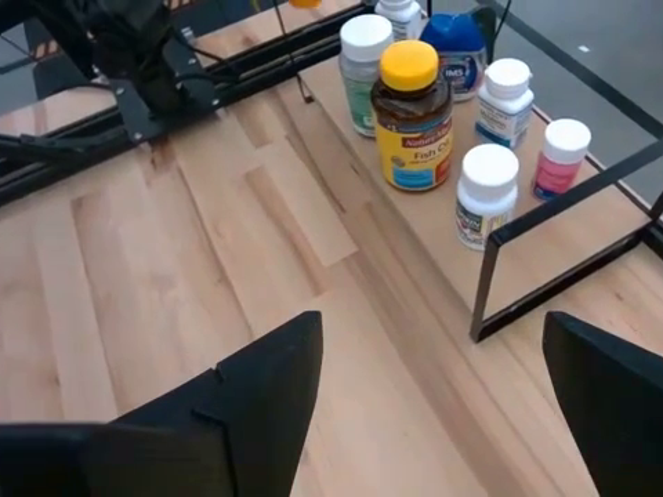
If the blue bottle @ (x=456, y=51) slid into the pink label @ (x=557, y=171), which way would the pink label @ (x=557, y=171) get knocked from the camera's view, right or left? Right.
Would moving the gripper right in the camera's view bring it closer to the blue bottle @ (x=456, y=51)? Yes.
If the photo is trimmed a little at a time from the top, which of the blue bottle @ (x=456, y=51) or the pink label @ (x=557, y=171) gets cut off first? The blue bottle.
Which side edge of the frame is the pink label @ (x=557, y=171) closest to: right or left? Right.
